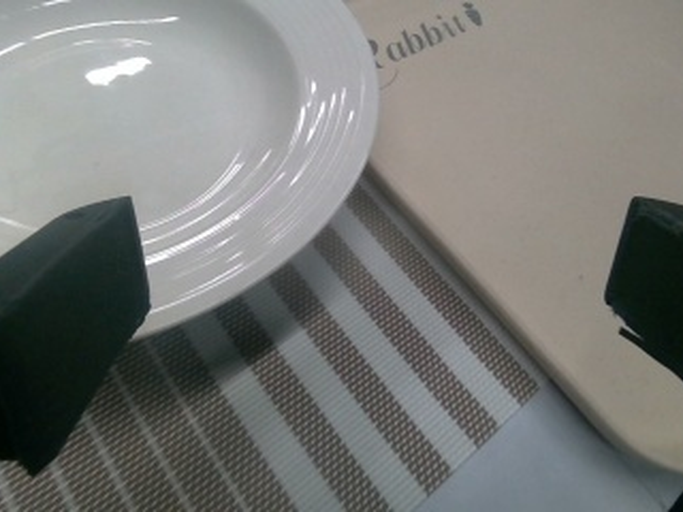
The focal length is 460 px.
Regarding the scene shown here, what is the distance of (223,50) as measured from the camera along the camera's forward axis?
211 millimetres

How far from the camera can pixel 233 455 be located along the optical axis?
14.1cm

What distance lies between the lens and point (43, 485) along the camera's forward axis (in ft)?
0.433

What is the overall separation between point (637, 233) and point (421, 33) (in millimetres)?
206

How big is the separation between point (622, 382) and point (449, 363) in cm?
6.5

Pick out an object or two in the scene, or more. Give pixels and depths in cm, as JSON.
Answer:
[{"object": "beige tray", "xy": [558, 171], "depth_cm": 21.1}, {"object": "white plate", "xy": [141, 139], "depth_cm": 18.9}, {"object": "placemat", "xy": [323, 393], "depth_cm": 15.4}]

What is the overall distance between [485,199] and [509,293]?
44 mm

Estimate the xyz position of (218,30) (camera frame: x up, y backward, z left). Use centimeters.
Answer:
(10.3, -21.1, 5.6)

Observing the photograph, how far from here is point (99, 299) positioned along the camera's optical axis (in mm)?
72

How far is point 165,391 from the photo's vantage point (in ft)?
0.485

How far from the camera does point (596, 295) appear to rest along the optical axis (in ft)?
0.602

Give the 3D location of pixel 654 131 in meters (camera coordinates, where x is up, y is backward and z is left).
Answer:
(0.063, -0.229, -0.158)

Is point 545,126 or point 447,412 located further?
point 545,126

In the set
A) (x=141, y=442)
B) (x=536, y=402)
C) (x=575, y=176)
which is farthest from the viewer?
(x=575, y=176)

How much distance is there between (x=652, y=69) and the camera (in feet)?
0.828

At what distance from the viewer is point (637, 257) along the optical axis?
0.260 ft

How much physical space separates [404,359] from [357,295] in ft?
0.095

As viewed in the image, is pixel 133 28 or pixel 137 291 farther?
pixel 133 28
